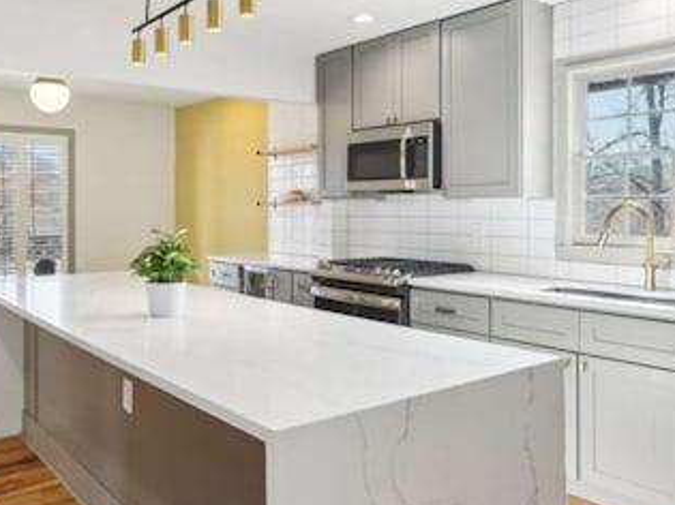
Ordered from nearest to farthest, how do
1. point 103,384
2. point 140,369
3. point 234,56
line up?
point 140,369 → point 103,384 → point 234,56

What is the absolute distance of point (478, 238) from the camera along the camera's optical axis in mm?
4078

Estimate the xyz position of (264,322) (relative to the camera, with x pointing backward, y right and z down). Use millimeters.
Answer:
(-2405, -265, 243)

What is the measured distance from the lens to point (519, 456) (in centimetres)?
177

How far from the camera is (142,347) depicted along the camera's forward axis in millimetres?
1937

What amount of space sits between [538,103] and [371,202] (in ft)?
4.84

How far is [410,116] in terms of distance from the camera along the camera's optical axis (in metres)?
4.11

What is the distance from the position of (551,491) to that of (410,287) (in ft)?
6.03

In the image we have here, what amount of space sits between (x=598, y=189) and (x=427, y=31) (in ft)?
4.32

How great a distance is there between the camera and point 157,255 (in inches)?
96.0

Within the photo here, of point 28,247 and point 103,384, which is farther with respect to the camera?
point 28,247

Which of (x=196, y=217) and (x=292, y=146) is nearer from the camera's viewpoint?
(x=292, y=146)

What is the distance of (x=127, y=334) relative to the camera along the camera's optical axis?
2111mm

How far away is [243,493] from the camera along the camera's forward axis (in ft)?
6.16

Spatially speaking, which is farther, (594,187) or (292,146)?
(292,146)

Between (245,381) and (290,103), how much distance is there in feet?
11.7

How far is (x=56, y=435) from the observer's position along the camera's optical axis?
3173 mm

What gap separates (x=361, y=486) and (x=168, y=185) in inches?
223

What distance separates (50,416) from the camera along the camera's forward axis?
3.26 m

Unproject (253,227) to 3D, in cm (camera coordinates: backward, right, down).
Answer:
(-586, -74, -22)

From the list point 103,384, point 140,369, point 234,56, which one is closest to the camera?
point 140,369

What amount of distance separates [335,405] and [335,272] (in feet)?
8.64

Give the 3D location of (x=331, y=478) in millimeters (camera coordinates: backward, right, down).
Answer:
(-1370, -18, 441)
